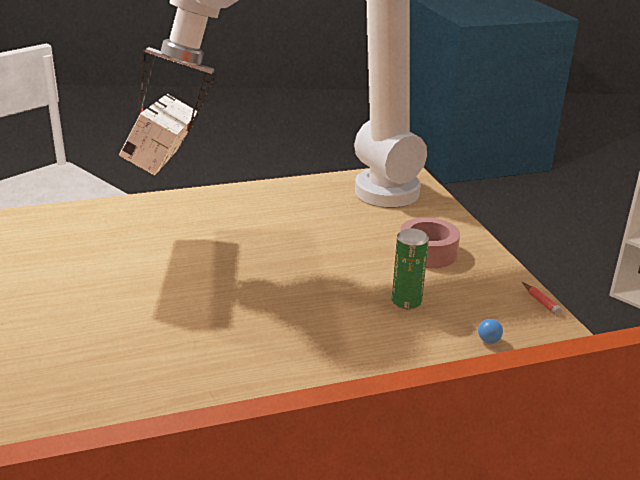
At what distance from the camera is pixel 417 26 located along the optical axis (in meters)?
3.681

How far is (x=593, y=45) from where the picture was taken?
4638 millimetres

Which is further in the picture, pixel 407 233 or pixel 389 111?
pixel 389 111

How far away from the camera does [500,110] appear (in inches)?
139.10

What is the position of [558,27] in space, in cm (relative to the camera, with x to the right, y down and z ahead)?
(102.0, -90.9, 342.0)

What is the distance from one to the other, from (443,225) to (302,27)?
324.2cm

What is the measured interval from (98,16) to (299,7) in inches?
44.41

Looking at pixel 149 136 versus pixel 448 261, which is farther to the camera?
pixel 448 261

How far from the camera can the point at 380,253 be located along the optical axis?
153.7 centimetres

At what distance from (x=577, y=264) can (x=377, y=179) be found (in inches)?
62.97

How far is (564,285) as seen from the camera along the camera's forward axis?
2.911 meters

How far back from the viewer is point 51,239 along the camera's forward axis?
1.551 meters

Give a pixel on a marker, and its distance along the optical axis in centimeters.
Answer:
(543, 299), 138.9 centimeters

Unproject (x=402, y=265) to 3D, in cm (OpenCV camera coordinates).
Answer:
(13.8, 4.3, 133.3)

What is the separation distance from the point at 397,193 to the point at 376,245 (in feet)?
0.573

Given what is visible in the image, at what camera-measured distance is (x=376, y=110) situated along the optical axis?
1632 mm

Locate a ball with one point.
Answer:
[490,331]

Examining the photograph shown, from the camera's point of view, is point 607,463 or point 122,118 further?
point 122,118

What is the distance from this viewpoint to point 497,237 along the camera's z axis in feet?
10.534
